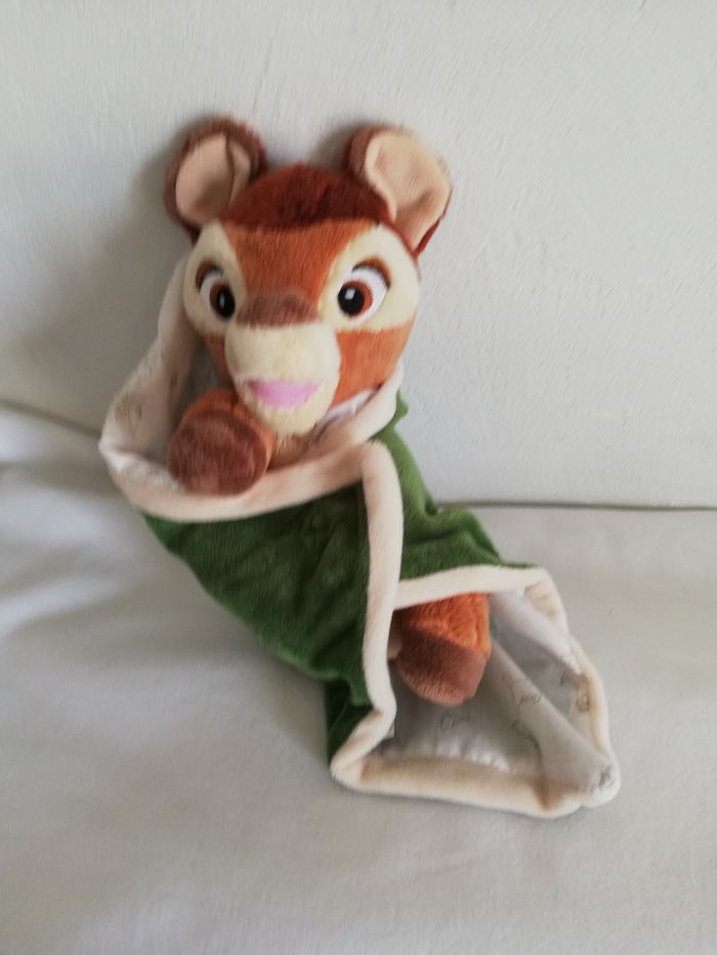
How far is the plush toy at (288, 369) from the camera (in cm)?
37.4
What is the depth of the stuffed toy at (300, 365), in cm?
37.4
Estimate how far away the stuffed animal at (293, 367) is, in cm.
37.4
